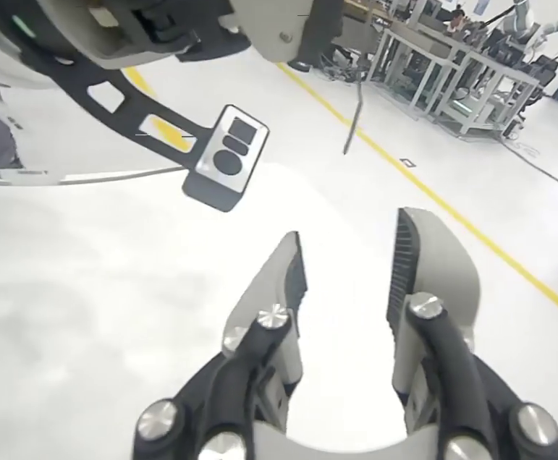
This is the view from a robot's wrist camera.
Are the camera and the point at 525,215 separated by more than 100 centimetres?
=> yes
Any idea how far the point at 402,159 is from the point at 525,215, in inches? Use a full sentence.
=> The Euclidean distance from the point at 402,159 to the point at 525,215 measures 45.7 inches.
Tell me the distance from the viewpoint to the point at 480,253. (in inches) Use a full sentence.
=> The estimated depth of the point at 480,253 from the camera is 70.0 inches.
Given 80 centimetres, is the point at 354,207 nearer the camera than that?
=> no
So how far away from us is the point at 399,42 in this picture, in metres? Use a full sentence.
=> Looking through the camera, the point at 399,42 is about 3.793 metres away.
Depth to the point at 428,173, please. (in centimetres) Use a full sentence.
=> Seen from the camera, the point at 428,173 lies at a depth of 243.1 centimetres.
